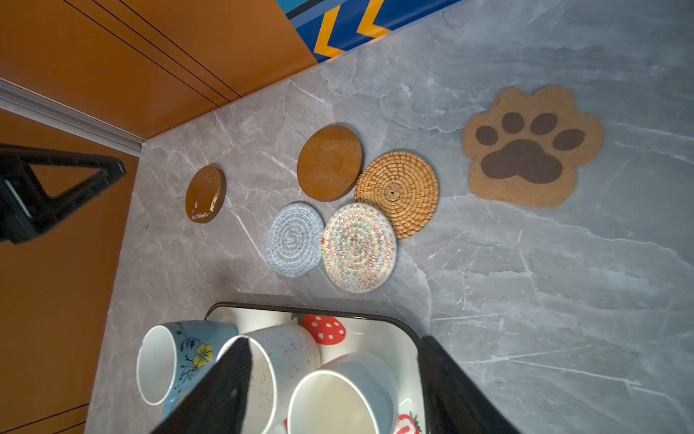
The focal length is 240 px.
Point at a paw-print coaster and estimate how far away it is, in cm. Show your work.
Pixel: (528, 142)
Edge pixels: (530, 94), (535, 206)
Size in pixels = √((535 - 530)² + (206 - 94)²) = 112 px
Physical size ≈ 11.4 cm
Distance from the camera = focal length · physical size / size in pixels = 240 · 11.4 / 112 = 24.4 cm
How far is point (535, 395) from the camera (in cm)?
21.6
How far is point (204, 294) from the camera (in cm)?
44.0
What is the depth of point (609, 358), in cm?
20.1
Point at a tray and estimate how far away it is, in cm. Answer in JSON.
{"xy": [379, 335], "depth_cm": 28.0}
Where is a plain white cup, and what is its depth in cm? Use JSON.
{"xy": [329, 389], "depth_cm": 23.4}
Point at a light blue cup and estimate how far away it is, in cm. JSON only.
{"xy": [181, 345], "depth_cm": 28.9}
